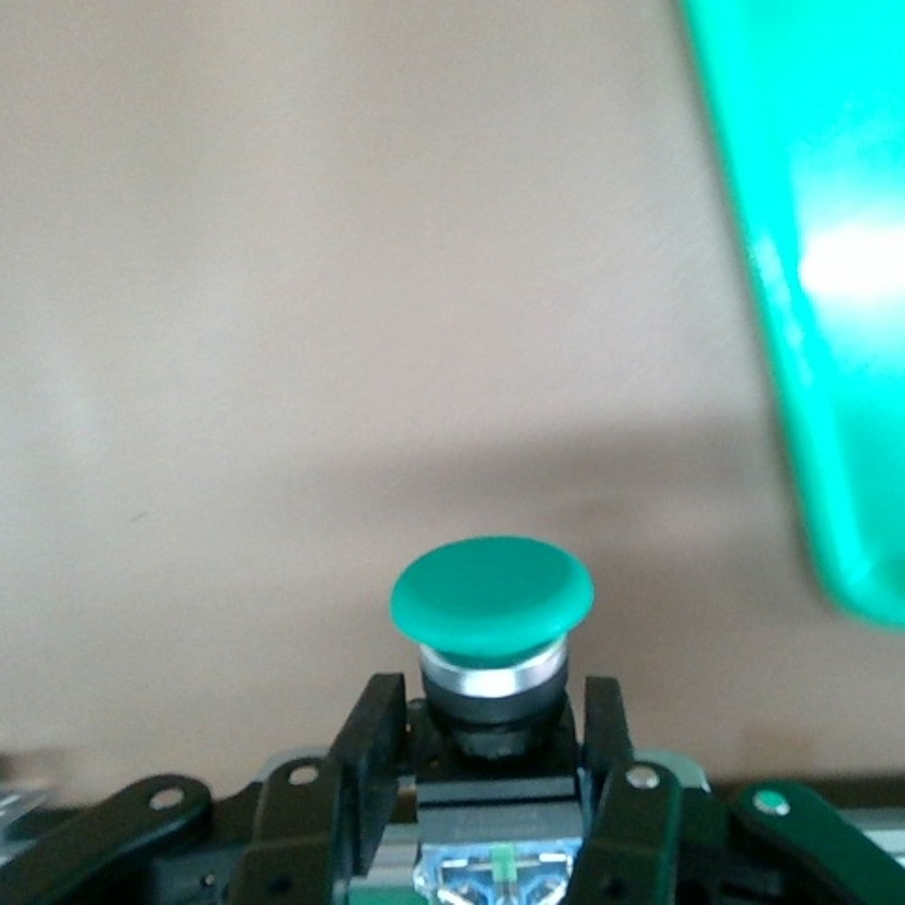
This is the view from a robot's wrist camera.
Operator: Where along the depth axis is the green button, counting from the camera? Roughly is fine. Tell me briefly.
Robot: Roughly 14 centimetres.
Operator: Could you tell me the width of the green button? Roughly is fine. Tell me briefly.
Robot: Somewhere near 4 centimetres.
